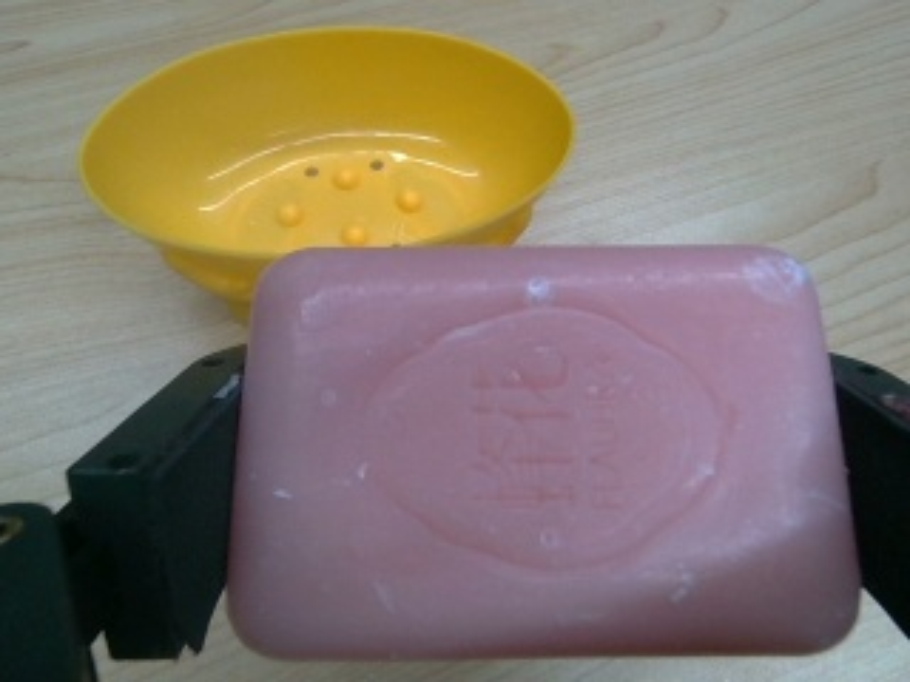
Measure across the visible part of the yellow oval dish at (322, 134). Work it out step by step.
Physical size ≈ 12.2 cm
Opposite edges: (110, 215), (556, 92)
Apparent size = sqrt((556 - 110)^2 + (215 - 92)^2) = 463 px
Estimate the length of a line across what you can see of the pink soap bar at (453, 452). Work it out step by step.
Physical size ≈ 7.3 cm
Opposite edges: (240, 456), (840, 447)
Apparent size = sqrt((840 - 240)^2 + (456 - 447)^2) = 600 px
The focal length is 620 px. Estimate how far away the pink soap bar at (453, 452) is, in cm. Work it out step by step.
Distance from the camera = focal length * physical size / apparent size = 620 * 7.3 / 600 = 7.5 cm
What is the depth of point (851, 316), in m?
0.222
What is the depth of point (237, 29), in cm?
24.6
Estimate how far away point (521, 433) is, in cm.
7.3
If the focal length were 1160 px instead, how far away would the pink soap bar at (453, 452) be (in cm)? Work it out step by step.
Distance from the camera = focal length * physical size / apparent size = 1160 * 7.3 / 600 = 14.1 cm
